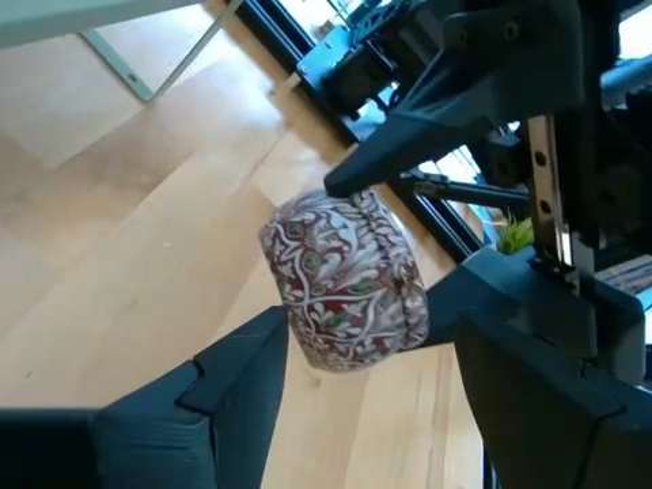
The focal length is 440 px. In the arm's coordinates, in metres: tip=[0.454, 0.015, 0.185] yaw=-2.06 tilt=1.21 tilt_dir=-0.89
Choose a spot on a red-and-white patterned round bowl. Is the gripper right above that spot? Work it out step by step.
Red-and-white patterned round bowl: at (347, 277)
Where the gripper would land: (78, 460)
Offset right in the picture ≈ 0.000 m
Offset up in the picture ≈ 0.018 m
Picture right, in the arm's axes = (cos(yaw), sin(yaw)) = (cos(-2.06), sin(-2.06)) = (-0.470, -0.883)
Picture up, in the arm's axes = (-sin(yaw), cos(yaw)) = (0.883, -0.470)
Move = offset right × picture right + offset up × picture up = 0.000 × (-0.470, -0.883) + 0.018 × (0.883, -0.470) = (0.016, -0.008) m
Target = tip + move = (0.454, 0.015) + (0.016, -0.008) = (0.470, 0.007) m
Length of the move = √(0.016² + (-0.008)²) = 0.018 m
Lined up (within 0.02 m)? 0.018 < 0.02, so yes
